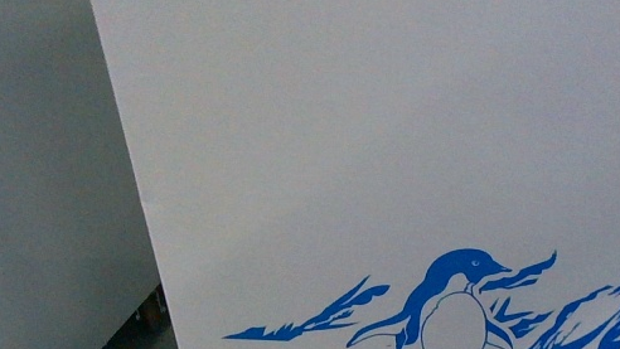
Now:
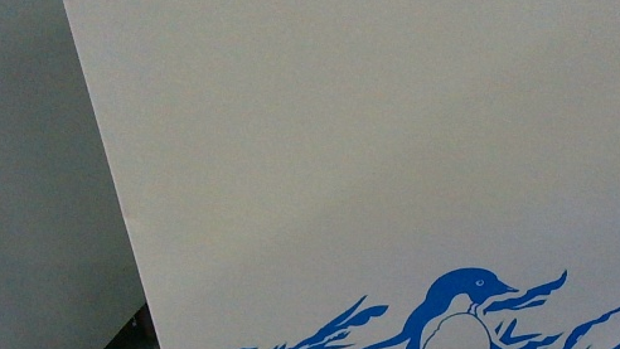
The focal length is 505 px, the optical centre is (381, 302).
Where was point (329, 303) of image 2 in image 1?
[334, 283]
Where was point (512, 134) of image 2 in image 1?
[504, 122]
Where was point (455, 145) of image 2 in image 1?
[452, 133]
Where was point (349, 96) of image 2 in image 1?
[354, 87]
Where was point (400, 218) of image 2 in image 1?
[401, 202]
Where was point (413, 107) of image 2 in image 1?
[414, 98]
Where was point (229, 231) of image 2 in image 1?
[241, 215]
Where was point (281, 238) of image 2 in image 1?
[290, 222]
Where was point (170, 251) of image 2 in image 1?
[185, 234]
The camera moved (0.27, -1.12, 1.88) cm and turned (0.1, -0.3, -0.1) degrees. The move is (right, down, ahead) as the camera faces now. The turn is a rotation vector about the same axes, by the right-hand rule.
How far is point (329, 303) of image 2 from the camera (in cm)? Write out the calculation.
Match in image 1: (334, 283)
Lens distortion: small
With the camera's turn undone = (334, 283) rotated by (-0.1, 0.3, 0.1) degrees = (337, 284)
Parallax in y = 284 - 303 = -19 px
Pixels from centre = 284 - 302 = -18 px
Depth = (focal length * move down - pixels from centre * move ahead) / parallax = (505 * (-1.12) - (-18) * 1.88) / (-19) = (-565.6 - (-33.84)) / (-19) = -531.76 / (-19) = 28.0 cm
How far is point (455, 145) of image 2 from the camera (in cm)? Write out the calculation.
Match in image 1: (452, 133)
Lens distortion: small
With the camera's turn undone = (452, 133) rotated by (-0.1, 0.3, 0.1) degrees = (455, 134)
Parallax in y = 134 - 145 = -11 px
Pixels from centre = 134 - 302 = -168 px
Depth = (focal length * move down - pixels from centre * move ahead) / parallax = (505 * (-1.12) - (-168) * 1.88) / (-11) = (-565.6 - (-315.84)) / (-11) = -249.76 / (-11) = 22.7 cm
